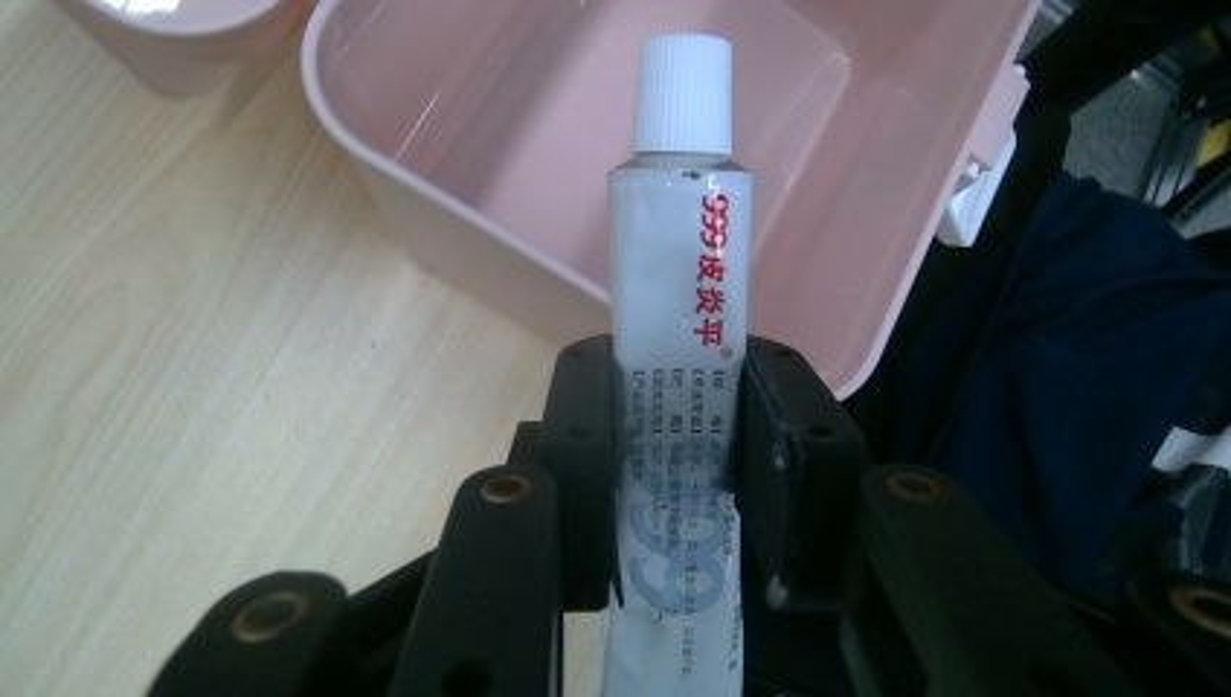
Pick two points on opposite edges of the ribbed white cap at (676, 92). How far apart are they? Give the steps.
Actual span ≈ 1.4 cm
Endpoints: (636, 91), (729, 95)
Span in pixels = √((729 − 636)² + (95 − 91)²) = 93 px
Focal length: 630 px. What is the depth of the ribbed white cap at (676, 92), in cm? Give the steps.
Distance = focal length × actual span / span in pixels = 630 × 1.4 / 93 = 9.5 cm
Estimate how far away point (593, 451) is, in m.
0.076
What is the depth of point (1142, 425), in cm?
33.0
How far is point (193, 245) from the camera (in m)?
0.241
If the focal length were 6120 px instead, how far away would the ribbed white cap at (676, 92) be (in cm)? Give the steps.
Distance = focal length × actual span / span in pixels = 6120 × 1.4 / 93 = 92.1 cm
